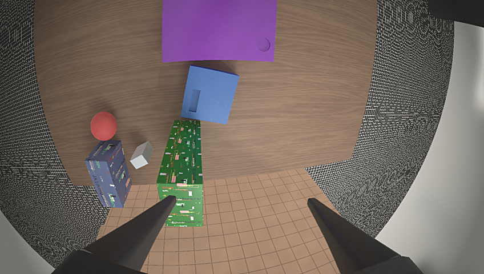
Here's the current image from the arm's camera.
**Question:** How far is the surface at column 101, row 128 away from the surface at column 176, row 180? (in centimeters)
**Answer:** 24.0

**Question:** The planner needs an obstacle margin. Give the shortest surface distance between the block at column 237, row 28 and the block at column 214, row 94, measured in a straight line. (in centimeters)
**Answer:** 1.1

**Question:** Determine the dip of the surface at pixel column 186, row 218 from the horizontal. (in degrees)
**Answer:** 0

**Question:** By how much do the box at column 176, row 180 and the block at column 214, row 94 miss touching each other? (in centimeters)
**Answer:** 1.5

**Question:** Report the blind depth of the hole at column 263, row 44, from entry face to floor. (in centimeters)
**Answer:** 0.3

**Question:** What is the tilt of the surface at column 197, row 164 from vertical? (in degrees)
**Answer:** 0

